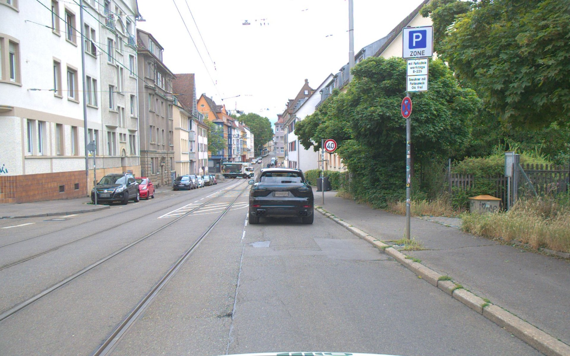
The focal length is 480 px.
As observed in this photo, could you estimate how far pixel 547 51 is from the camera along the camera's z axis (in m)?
6.00

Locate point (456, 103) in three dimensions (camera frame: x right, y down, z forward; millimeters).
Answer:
(5492, -2232, 15776)

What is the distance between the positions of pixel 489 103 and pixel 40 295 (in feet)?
22.4

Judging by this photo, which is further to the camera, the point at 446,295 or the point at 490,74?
the point at 490,74

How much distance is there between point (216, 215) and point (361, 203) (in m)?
7.25

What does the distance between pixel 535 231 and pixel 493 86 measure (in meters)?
3.14

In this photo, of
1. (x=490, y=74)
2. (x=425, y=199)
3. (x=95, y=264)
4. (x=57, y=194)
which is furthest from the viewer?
(x=57, y=194)

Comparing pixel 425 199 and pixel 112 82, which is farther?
pixel 112 82

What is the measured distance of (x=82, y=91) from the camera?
30642 mm

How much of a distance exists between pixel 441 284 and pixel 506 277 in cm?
87

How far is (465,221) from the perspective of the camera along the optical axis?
1126 cm

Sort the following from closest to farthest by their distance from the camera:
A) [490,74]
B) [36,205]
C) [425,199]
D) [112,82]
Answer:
[490,74] → [425,199] → [36,205] → [112,82]

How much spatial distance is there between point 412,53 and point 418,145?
7542 millimetres

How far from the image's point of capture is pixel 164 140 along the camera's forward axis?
59.3 metres

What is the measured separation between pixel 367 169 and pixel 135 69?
29541 mm

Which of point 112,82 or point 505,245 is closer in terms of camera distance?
point 505,245

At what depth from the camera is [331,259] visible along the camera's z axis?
8617mm

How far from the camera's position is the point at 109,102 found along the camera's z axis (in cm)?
3524

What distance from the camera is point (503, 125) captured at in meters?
7.77

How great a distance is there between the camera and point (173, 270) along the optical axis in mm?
7745

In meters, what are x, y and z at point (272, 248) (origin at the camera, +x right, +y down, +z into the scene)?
(-0.34, 1.40, 9.55)

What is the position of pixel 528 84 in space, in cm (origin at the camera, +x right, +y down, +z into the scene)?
(322, -117, 647)

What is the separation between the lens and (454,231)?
11230 mm
